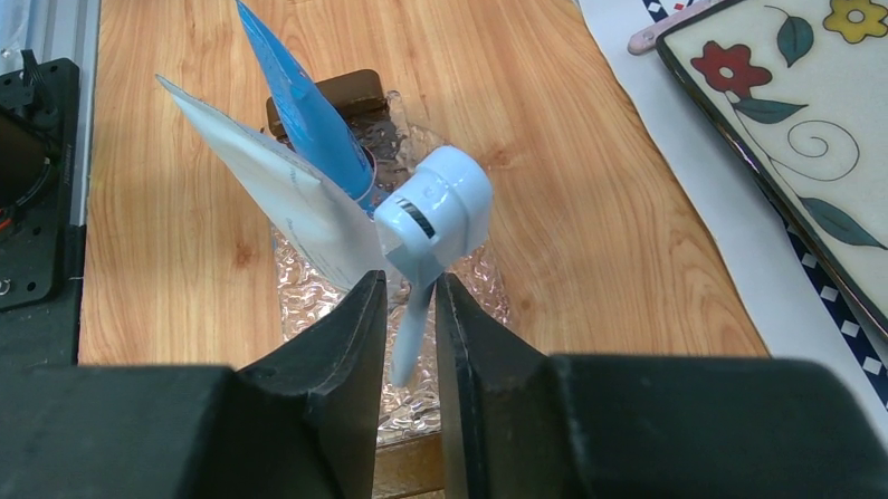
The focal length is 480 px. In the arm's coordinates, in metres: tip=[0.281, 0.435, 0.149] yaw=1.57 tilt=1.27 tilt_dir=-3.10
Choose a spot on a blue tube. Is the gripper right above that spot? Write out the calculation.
Blue tube: pixel (324, 142)
Going straight down, the gripper lands at: (430, 347)
Offset right in the picture ~ -0.027 m
Offset up in the picture ~ 0.059 m
Picture right, in the arm's axes = (cos(yaw), sin(yaw)) = (cos(1.57), sin(1.57)) = (0.001, 1.000)
Picture up, in the arm's axes = (-sin(yaw), cos(yaw)) = (-1.000, 0.001)
Move = offset right * picture right + offset up * picture up = -0.027 * (0.001, 1.000) + 0.059 * (-1.000, 0.001) = (-0.059, -0.027) m
New position = tip + move = (0.281, 0.435) + (-0.059, -0.027) = (0.222, 0.408) m
Distance to move = sqrt((-0.059)**2 + (-0.027)**2) = 0.065 m
Lined up (within 0.02 m)? 0.065 >= 0.02, so no
